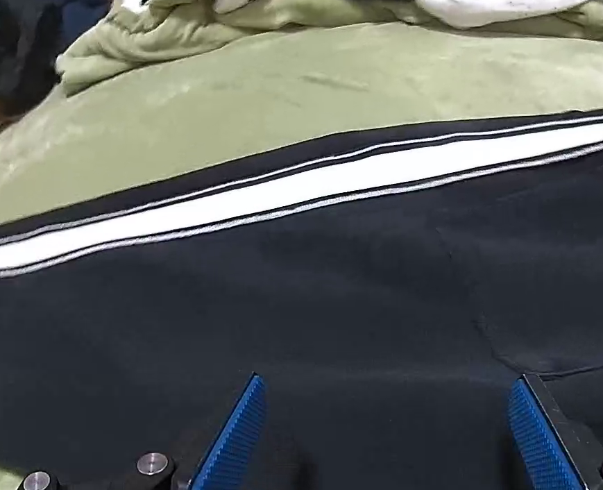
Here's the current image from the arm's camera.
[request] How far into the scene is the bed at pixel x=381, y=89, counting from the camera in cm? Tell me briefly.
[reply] 43.5 cm or so.
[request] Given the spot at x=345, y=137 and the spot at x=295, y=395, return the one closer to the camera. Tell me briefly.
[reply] The spot at x=295, y=395, by the look of it.
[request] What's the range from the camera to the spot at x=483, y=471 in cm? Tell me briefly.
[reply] Roughly 13.7 cm.
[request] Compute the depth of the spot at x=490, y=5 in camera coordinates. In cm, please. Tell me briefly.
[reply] Approximately 50.9 cm.
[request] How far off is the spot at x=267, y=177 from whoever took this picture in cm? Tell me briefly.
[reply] Close to 30.9 cm.
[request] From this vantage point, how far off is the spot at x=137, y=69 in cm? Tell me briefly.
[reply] Looks like 76.6 cm.
